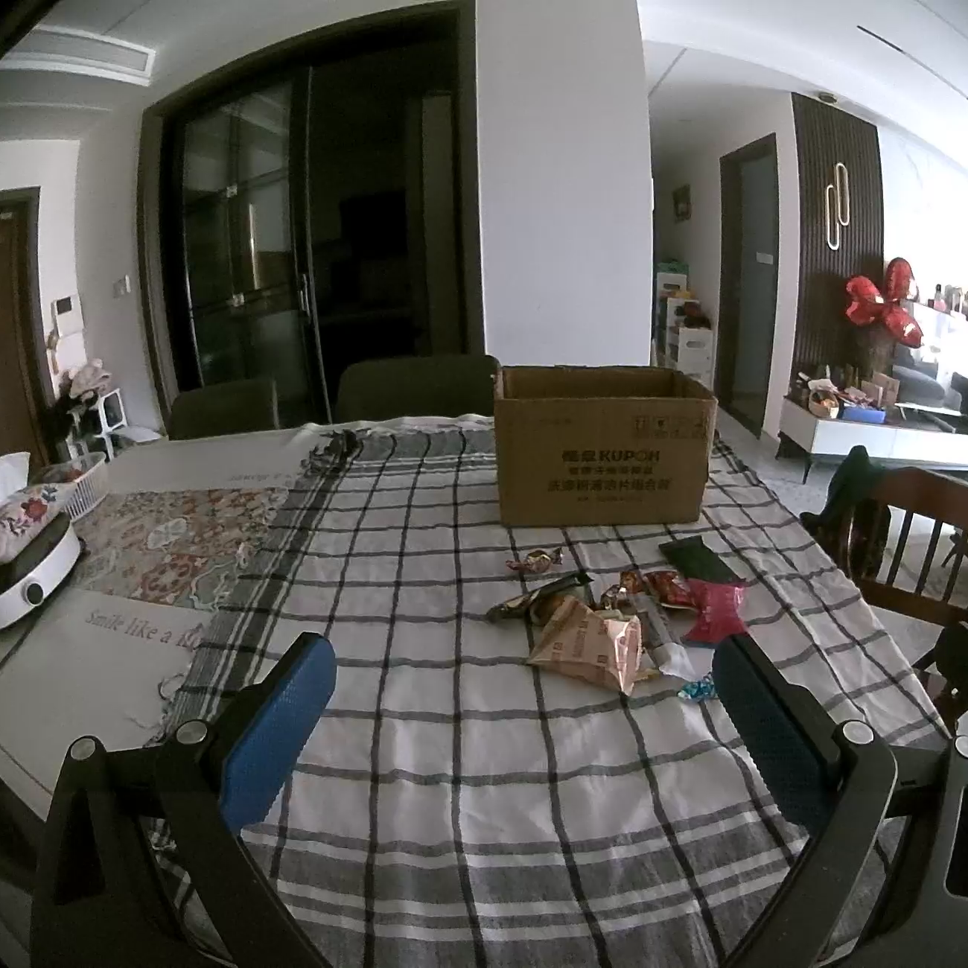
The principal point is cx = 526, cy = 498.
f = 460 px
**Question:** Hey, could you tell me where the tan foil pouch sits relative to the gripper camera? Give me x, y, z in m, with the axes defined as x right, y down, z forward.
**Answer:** 0.046, 0.100, 0.312

